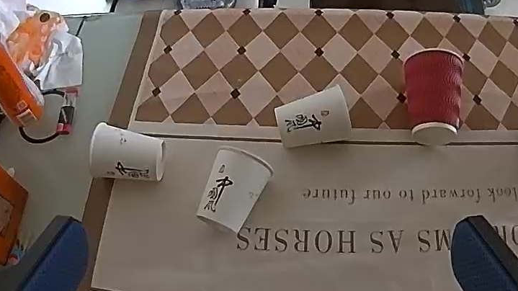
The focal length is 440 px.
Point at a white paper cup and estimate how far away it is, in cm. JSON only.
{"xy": [237, 178], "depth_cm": 49.8}
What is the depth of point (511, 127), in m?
0.581
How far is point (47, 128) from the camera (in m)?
0.623
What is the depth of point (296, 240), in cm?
50.9
